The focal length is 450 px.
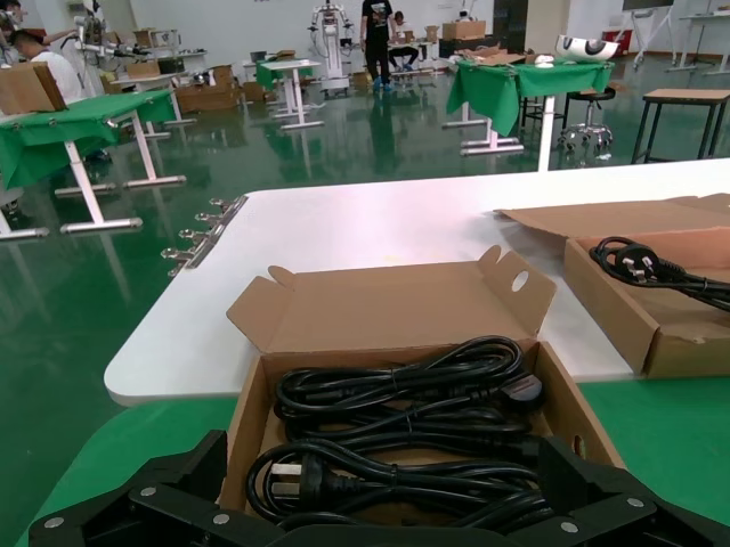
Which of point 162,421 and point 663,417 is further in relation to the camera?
point 162,421

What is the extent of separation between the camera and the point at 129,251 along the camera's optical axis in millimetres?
2564

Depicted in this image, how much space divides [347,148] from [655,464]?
13.527ft

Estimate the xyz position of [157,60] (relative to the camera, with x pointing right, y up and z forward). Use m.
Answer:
(-2.445, 2.518, 5.309)

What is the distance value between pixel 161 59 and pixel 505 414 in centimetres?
637.1

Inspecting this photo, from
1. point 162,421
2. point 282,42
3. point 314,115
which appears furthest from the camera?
point 282,42

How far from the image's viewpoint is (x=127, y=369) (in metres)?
0.436

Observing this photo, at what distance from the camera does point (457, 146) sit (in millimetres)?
3944

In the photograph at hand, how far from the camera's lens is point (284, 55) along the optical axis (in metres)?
5.853

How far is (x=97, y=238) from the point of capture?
278.0 centimetres

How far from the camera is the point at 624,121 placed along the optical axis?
402.1cm

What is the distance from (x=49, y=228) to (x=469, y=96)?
3172 mm

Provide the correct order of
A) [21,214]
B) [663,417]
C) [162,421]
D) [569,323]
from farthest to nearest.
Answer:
[21,214], [569,323], [162,421], [663,417]

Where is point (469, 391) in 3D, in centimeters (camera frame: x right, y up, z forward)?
(8.1, -9.1, 33.6)

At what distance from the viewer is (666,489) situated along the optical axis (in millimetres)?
290

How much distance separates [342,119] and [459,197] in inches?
194.70

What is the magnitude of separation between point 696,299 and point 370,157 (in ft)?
11.791

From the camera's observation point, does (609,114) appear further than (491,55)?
Yes

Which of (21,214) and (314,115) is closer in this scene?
(21,214)

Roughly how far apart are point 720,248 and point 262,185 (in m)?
3.219

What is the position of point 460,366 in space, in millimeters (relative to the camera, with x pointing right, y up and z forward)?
(75, -73, 341)

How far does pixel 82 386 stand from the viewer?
5.188 feet

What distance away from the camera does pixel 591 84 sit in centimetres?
247.0
